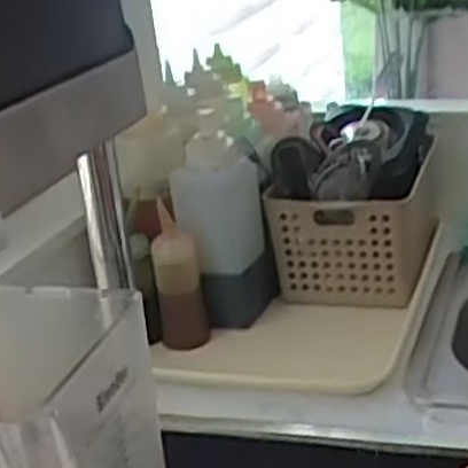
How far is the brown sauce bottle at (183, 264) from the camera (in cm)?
99.3
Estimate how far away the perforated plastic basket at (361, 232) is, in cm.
109.6
